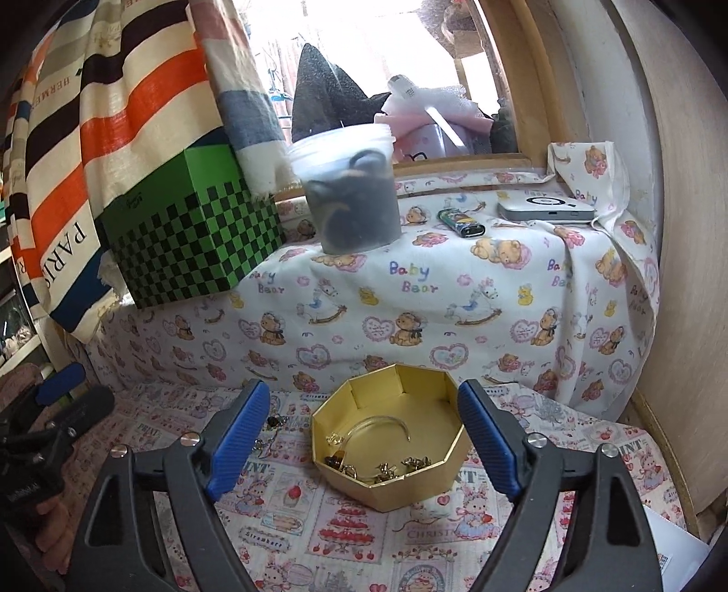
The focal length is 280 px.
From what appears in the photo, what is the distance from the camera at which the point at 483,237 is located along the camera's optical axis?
7.97 inches

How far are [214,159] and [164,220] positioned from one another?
7.2 cm

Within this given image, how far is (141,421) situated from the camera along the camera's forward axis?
0.899 feet

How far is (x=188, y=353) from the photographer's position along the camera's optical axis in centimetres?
31.2

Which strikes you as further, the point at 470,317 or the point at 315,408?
the point at 315,408

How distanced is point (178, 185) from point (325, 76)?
1.817 feet

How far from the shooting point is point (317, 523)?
6.23 inches

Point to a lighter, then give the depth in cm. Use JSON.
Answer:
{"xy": [462, 223], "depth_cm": 21.7}

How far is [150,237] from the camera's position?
0.686ft

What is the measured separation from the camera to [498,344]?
23.2cm

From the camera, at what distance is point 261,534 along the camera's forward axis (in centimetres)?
14.9

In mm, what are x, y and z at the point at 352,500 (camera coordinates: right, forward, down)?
(-9, 174, 146)

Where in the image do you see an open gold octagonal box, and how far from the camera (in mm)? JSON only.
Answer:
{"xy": [437, 483], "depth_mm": 153}

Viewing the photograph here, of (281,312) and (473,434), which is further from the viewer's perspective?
(281,312)

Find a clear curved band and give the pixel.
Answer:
[378, 426]

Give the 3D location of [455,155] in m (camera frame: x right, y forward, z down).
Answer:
(0.129, 0.339, -0.215)

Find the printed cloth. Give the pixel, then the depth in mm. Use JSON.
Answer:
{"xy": [346, 542], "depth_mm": 142}

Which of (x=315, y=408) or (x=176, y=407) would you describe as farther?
(x=176, y=407)

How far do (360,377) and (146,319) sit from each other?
308 mm

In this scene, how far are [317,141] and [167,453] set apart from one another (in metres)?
0.216

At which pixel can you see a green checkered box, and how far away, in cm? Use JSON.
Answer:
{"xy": [191, 227], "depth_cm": 20.0}

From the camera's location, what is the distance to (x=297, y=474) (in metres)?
0.203
